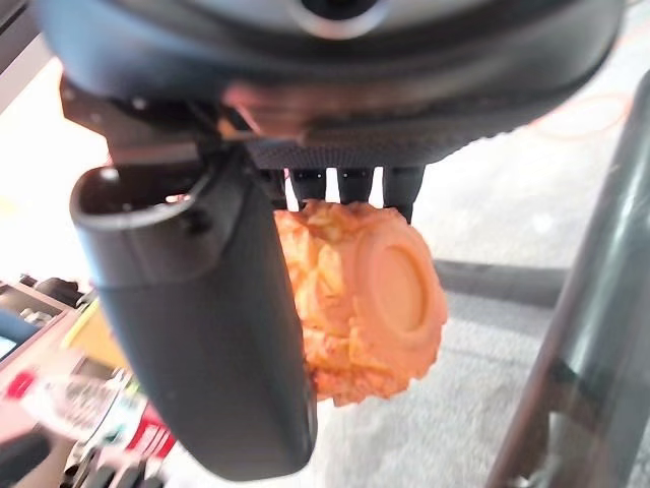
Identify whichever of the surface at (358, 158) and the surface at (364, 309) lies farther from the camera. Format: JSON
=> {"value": "surface at (364, 309)"}
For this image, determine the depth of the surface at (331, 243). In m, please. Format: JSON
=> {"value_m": 0.098}
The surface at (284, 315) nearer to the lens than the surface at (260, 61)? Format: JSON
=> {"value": false}
